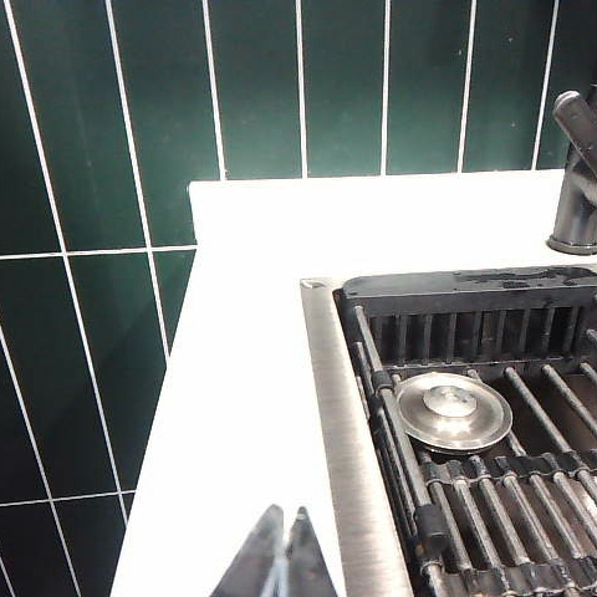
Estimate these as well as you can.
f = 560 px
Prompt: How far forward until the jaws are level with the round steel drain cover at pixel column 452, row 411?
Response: About 23.9 centimetres along the axis.

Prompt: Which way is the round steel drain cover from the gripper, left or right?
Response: Right!

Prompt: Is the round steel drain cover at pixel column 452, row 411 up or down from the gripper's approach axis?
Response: It's down in the gripper's frame.

